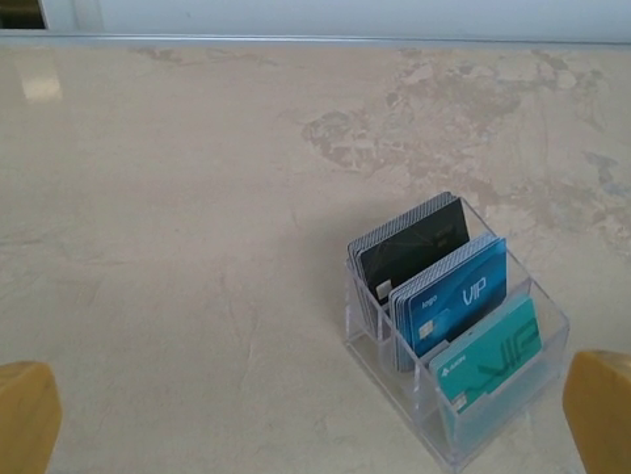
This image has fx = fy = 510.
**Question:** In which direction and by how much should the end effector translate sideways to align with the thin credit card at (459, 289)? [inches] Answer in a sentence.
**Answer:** The side-to-side move that centers the gripper on the thin credit card at (459, 289) is 3.6 inches right.

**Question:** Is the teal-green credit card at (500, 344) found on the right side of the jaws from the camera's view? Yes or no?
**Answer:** Yes.

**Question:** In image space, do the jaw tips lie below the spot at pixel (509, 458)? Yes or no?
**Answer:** No.

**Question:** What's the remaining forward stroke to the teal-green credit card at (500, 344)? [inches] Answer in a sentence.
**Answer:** The along-axis distance from the fingertips to the teal-green credit card at (500, 344) works out to 6.2 inches.

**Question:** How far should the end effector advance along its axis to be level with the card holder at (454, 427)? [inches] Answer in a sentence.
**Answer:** The forward offset of the card holder from the gripper's fingertips along the tool axis is 4.6 inches.

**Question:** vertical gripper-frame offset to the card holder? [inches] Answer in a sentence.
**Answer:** Measured in the wrist cam image, the card holder's vertical distance from the end effector's aim line is 6.2 inches down.

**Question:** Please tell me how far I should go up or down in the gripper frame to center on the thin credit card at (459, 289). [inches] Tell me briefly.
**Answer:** Move the gripper 4.4 inches down.

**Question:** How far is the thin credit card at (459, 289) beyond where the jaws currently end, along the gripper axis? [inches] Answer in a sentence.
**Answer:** Counting only the direction the gripper points, the thin credit card at (459, 289) is ahead of the jaw tips by 7.0 inches.

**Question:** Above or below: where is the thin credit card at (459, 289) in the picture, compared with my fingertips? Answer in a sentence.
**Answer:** The thin credit card at (459, 289) appears above the fingertips in the picture.

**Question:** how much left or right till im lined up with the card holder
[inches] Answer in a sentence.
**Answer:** The lateral shift required before the jaws line up with the card holder is 3.1 inches right.

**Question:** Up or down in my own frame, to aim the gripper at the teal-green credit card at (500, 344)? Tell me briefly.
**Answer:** Go down.

